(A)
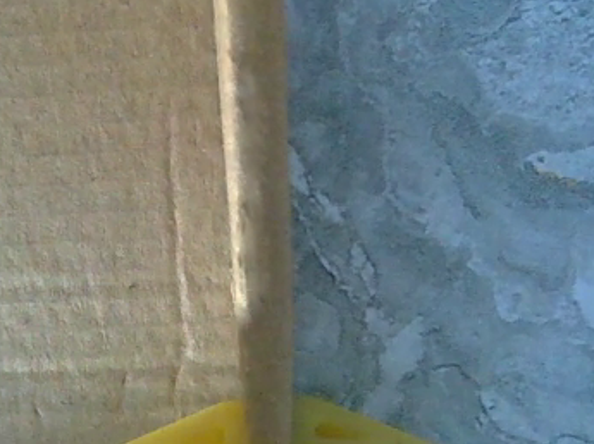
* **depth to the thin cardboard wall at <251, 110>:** 5.1 centimeters
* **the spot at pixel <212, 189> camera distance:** 8.8 centimeters
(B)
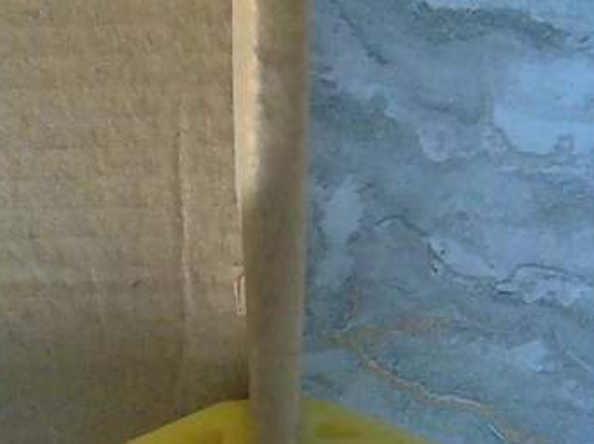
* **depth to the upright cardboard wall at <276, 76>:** 5.2 centimeters
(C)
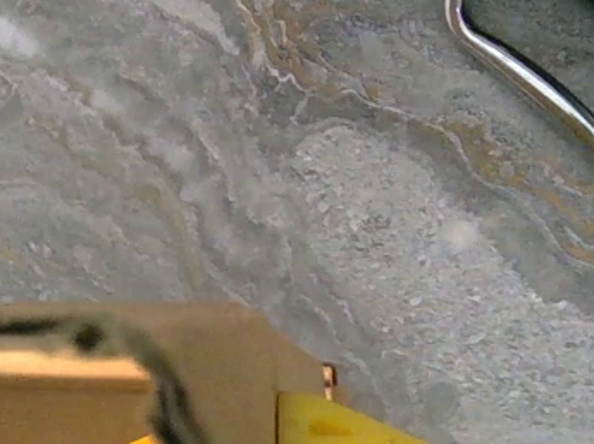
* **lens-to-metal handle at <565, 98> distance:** 22.6 centimeters
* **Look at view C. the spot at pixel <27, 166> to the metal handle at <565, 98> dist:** 20.2 centimeters
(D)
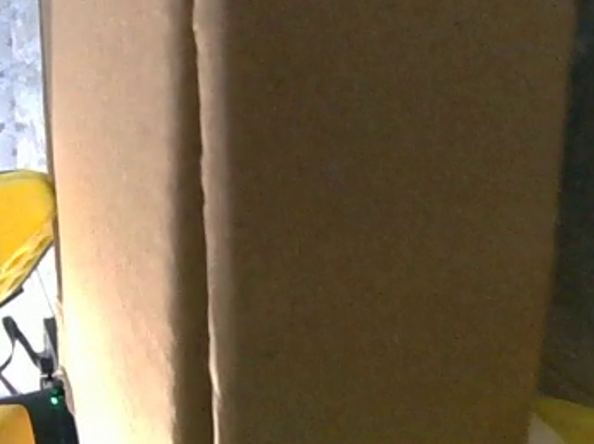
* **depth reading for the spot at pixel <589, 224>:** 9.7 centimeters
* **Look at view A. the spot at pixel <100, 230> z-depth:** 8.8 centimeters
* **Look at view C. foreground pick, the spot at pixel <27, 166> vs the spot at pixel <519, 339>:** the spot at pixel <519, 339>
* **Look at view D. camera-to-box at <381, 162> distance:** 6.1 centimeters
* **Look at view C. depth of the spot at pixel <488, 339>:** 22.8 centimeters
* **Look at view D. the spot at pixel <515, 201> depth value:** 6.5 centimeters
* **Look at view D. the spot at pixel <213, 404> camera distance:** 6.7 centimeters
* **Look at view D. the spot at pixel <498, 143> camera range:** 6.2 centimeters
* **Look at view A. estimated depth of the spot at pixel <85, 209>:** 8.8 centimeters
